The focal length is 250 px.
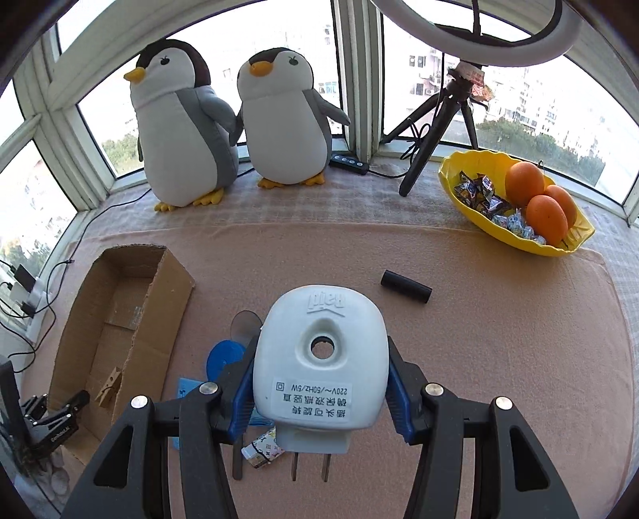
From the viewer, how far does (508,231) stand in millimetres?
204

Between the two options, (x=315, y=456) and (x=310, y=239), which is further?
(x=310, y=239)

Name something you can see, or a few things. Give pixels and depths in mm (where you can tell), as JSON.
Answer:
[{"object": "blue disc", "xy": [224, 355], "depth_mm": 203}, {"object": "black cylinder", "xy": [405, 292], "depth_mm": 233}, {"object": "yellow dish", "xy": [471, 204]}, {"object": "open cardboard box", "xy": [168, 311], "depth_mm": 218}, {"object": "wooden clothespin", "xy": [110, 387]}, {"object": "pink mat", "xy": [499, 319], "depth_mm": 208}]

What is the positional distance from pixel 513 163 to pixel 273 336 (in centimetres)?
45.7

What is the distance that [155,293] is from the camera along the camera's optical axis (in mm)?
197

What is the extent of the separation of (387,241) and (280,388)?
0.787 ft

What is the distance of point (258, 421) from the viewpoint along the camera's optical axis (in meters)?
0.177

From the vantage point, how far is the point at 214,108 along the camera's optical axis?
0.892 ft

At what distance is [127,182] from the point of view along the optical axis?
0.464m

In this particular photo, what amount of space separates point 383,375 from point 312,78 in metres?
0.337

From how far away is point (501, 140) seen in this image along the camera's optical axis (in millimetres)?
329

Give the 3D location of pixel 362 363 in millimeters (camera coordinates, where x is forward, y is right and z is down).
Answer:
(77, 14, 29)

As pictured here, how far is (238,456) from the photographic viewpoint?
165 mm

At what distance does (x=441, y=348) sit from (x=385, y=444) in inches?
4.01

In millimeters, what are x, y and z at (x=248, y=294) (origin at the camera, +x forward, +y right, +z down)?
(259, -78, 19)

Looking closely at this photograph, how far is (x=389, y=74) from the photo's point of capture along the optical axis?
287 mm

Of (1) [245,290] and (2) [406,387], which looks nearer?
(2) [406,387]

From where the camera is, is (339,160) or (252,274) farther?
(339,160)
